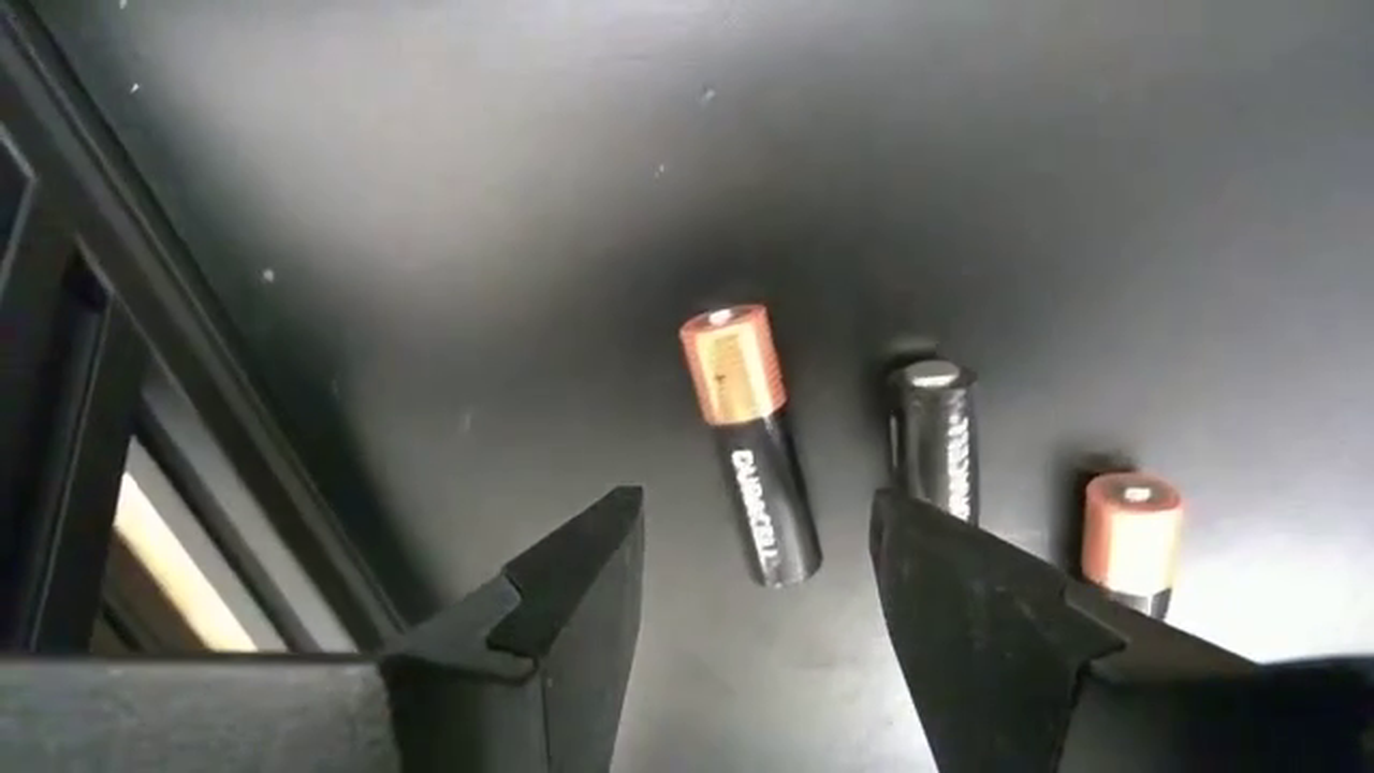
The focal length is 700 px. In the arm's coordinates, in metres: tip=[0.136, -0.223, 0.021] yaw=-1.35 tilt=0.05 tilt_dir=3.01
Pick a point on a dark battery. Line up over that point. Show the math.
Dark battery: pixel (726, 336)
Going straight down, the gripper lands at: (752, 472)
Gap right in the picture ~ -0.005 m
Gap up in the picture ~ 0.025 m
Picture right, in the arm's axes = (cos(yaw), sin(yaw)) = (cos(-1.35), sin(-1.35)) = (0.219, -0.976)
Picture up, in the arm's axes = (-sin(yaw), cos(yaw)) = (0.976, 0.219)
Move = gap right * picture right + gap up * picture up = -0.005 * (0.219, -0.976) + 0.025 * (0.976, 0.219) = (0.023, 0.010) m
Target = tip + move = (0.136, -0.223) + (0.023, 0.010) = (0.159, -0.213) m
Distance to move = sqrt(0.023**2 + 0.010**2) = 0.025 m
Lined up before the move (within 0.02 m)? 0.025 >= 0.02, so no
